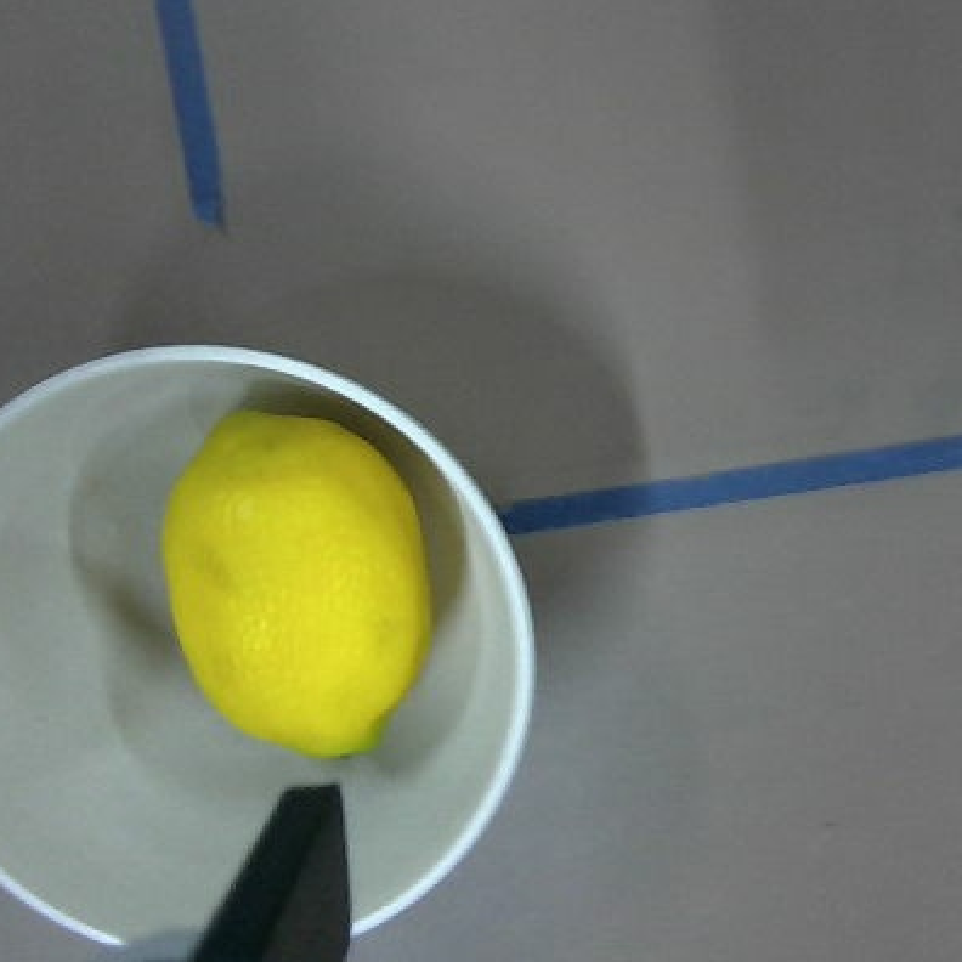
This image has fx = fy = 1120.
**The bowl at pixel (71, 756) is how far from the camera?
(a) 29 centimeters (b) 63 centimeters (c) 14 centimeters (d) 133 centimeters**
a

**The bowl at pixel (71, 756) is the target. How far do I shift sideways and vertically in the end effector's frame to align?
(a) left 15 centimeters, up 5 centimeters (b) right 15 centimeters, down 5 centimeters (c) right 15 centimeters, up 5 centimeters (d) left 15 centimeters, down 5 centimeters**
d

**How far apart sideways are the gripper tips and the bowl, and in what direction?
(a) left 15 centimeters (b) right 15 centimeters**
a

